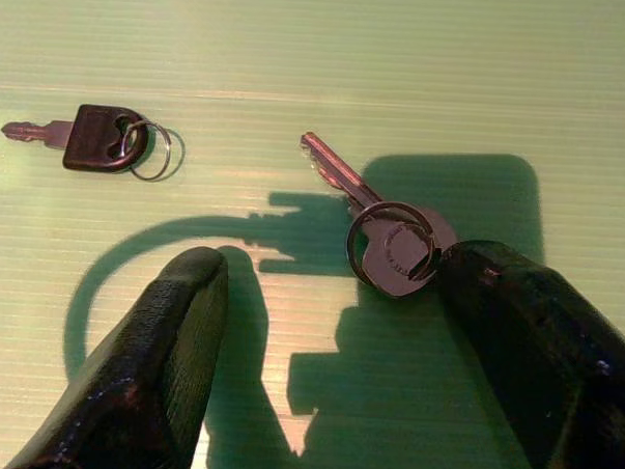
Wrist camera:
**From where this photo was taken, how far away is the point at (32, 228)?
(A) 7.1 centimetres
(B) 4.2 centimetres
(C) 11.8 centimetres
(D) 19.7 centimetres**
C

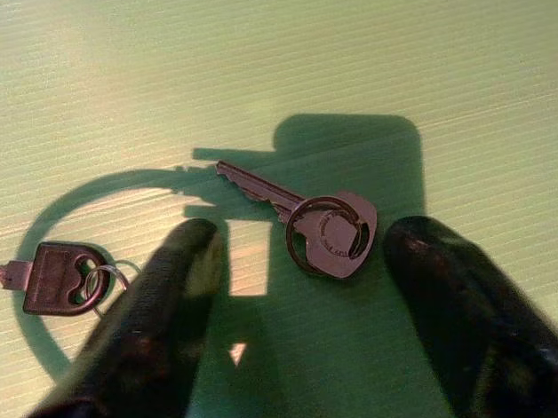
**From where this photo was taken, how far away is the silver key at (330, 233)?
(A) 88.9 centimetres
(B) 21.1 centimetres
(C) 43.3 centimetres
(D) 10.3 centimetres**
D

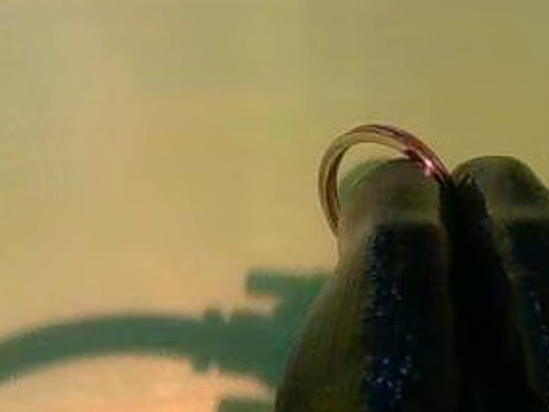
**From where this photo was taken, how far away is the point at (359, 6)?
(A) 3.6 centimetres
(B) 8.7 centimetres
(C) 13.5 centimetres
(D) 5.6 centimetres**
C

